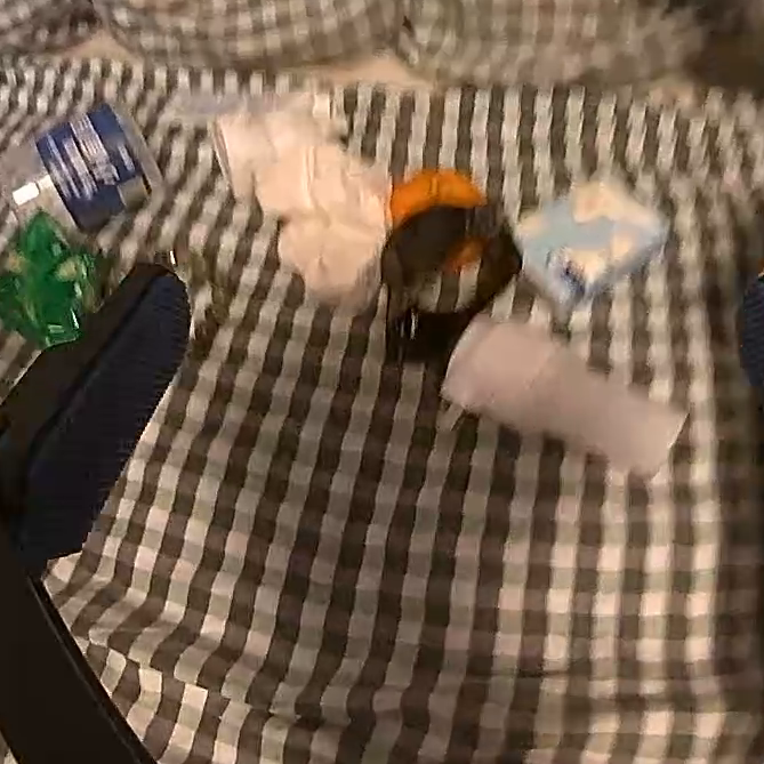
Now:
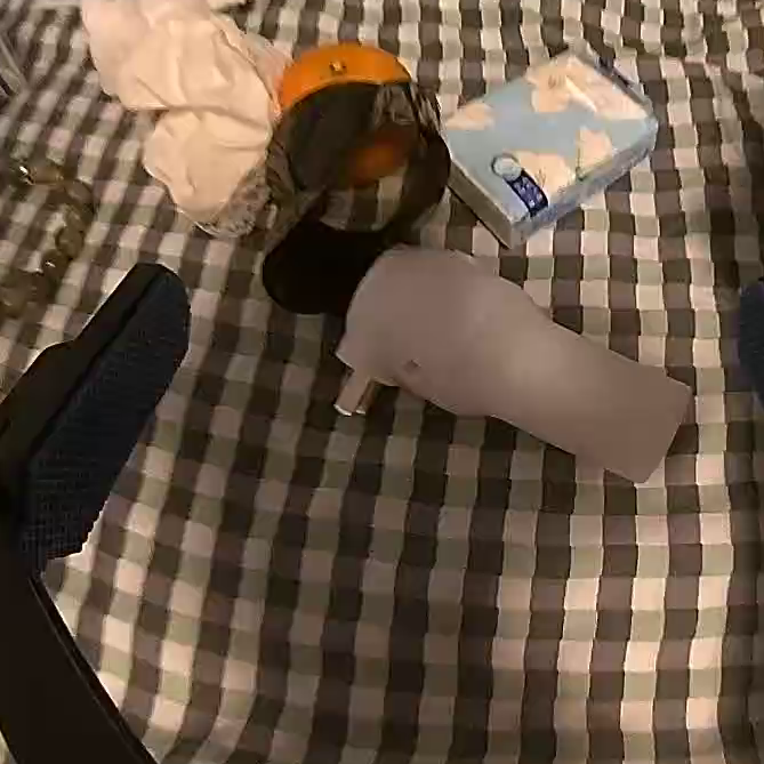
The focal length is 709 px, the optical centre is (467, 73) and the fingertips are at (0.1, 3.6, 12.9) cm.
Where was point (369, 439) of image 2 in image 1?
[459, 452]
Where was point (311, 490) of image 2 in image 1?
[417, 488]
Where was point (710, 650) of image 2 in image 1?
[704, 601]
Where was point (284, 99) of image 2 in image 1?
[395, 213]
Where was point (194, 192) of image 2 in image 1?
[325, 279]
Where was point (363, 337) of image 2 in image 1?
[458, 382]
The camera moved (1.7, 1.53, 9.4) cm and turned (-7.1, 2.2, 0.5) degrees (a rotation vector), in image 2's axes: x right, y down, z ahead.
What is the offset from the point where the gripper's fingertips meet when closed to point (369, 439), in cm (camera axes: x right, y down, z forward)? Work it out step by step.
In image 1: (459, 452)
Lens distortion: too large to triangulate
Depth by eye ≈ 19.2 cm
Right of the camera ≈ -3.0 cm
Down from the camera ≈ 11.0 cm
From the fingertips = (right, down, depth) - fingertips = (-3.0, 11.0, 19.2) - (0.1, 3.6, 12.9) = (-3.1, 7.4, 6.3) cm
Between the fingers? no
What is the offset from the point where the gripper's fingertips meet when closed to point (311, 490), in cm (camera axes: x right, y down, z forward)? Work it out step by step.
In image 1: (417, 488)
Lens distortion: too large to triangulate
Depth by eye ≈ 17.9 cm
Right of the camera ≈ -4.6 cm
Down from the camera ≈ 12.3 cm
From the fingertips = (right, down, depth) - fingertips = (-4.6, 12.3, 17.9) - (0.1, 3.6, 12.9) = (-4.7, 8.7, 5.0) cm
Between the fingers? no
